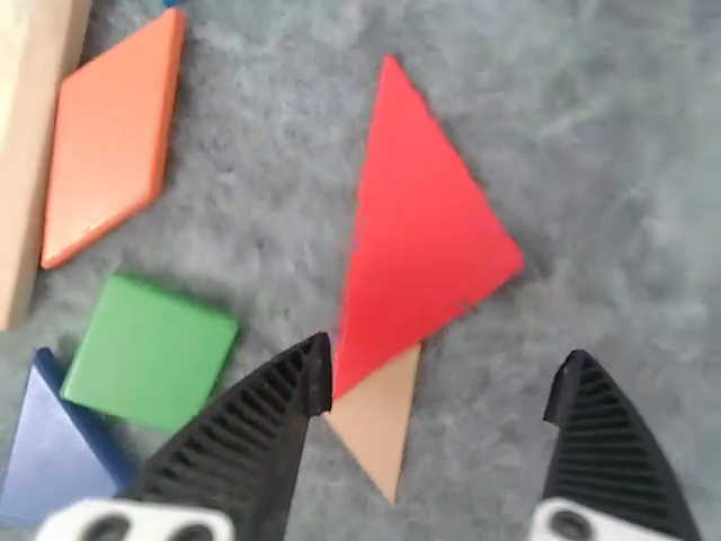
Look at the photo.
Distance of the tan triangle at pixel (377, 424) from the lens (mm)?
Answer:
Its depth is about 147 millimetres.
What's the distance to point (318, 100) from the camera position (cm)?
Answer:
Roughly 14.2 centimetres from the viewpoint.
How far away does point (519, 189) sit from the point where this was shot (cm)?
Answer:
Somewhere near 14.9 centimetres.
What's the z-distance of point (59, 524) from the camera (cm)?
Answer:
Depth: 6.9 centimetres.
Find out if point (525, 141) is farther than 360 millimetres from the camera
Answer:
no
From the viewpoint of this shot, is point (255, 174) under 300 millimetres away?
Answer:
yes
